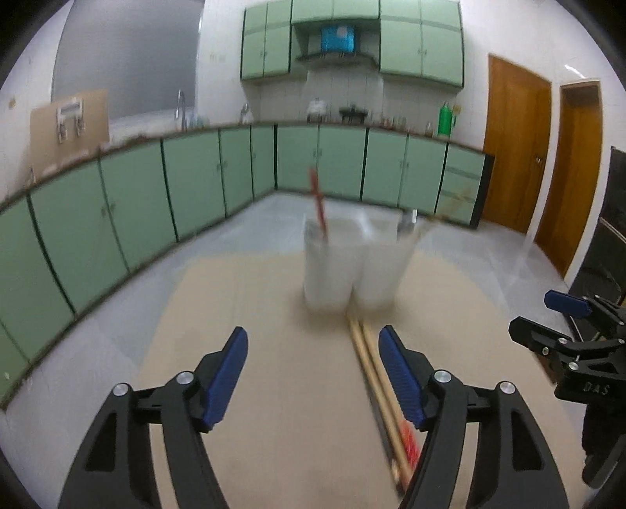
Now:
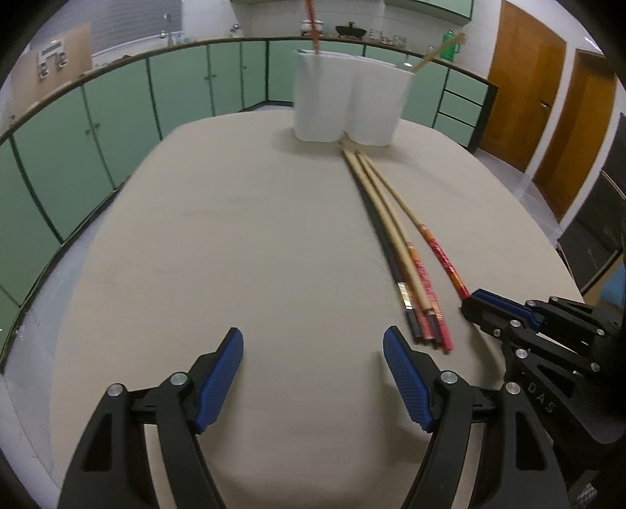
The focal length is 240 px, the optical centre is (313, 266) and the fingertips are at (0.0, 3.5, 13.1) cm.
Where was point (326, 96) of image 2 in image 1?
[334, 275]
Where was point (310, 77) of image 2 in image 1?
[319, 259]
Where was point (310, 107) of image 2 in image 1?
[320, 283]
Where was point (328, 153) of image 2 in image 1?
[335, 329]
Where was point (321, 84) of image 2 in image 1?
[329, 267]
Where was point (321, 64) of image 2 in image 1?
[329, 251]
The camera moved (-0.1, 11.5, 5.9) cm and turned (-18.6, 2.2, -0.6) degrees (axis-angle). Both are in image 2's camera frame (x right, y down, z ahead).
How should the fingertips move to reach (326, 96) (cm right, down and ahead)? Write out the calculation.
Same point in image 1: (334, 275)
Lens distortion: too large to triangulate
Depth ~ 23.0 cm
Right of the camera ~ 1.5 cm
Down from the camera ~ -19.9 cm
Offset = (right, down, depth) - fingertips = (1.5, -19.9, 23.0) - (0.0, 3.5, 13.1) = (1.5, -23.4, 9.9) cm
Between the fingers? no
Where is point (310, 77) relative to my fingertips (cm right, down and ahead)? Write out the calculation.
Same point in image 1: (319, 259)
Lens distortion: too large to triangulate
Depth ~ 20.8 cm
Right of the camera ~ -0.3 cm
Down from the camera ~ -21.2 cm
Offset = (right, down, depth) - fingertips = (-0.3, -21.2, 20.8) - (0.0, 3.5, 13.1) = (-0.3, -24.7, 7.7) cm
Between the fingers? no
